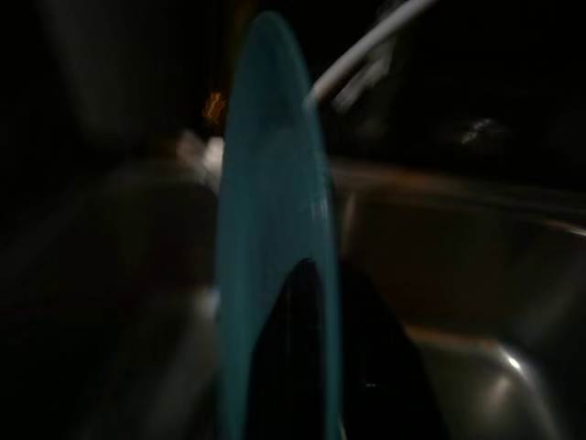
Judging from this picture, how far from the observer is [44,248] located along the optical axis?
289 millimetres

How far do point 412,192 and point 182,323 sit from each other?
0.967 feet

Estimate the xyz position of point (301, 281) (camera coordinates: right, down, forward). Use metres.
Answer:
(0.002, 0.015, 0.085)

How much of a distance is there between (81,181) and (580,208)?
42.8 centimetres

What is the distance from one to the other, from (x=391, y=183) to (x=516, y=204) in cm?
11.0

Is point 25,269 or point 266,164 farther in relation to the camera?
point 25,269

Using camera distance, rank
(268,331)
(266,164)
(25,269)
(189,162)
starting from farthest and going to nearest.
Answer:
(189,162) → (25,269) → (266,164) → (268,331)

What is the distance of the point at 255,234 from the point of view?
0.647 ft

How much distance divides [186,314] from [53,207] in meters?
0.199

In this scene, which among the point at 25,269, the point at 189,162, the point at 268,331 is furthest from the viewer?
the point at 189,162

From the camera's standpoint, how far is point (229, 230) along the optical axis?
21.9 centimetres

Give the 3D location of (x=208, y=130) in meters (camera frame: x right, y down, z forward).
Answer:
(-0.087, -0.086, 0.382)

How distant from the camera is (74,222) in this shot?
30.8cm

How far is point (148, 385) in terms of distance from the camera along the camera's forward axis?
375 mm

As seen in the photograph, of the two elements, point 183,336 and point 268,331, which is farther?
point 183,336

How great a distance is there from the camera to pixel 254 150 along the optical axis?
18.6cm

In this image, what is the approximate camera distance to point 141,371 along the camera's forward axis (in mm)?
384

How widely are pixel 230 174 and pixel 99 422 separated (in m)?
0.292

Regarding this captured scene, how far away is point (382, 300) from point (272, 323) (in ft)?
0.081

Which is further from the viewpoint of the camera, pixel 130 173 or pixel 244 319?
pixel 130 173

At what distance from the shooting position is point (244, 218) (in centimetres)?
20.7

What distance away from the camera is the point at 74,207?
0.308m

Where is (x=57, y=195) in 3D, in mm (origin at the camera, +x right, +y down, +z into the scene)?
(-195, -15, 306)
